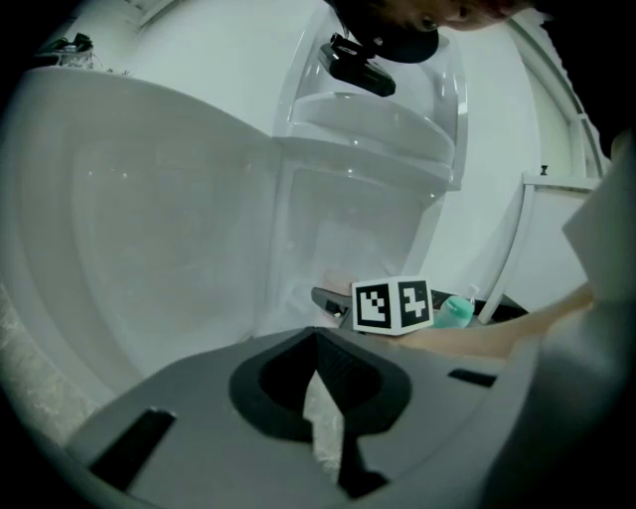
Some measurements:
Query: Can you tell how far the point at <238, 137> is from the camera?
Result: about 0.135 m
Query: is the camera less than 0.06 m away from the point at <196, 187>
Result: no
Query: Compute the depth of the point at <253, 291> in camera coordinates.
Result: about 0.266 m
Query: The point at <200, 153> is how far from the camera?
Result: about 0.112 m
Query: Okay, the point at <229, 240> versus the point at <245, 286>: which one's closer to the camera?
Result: the point at <229, 240>
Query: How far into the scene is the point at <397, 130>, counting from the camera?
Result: about 0.143 m
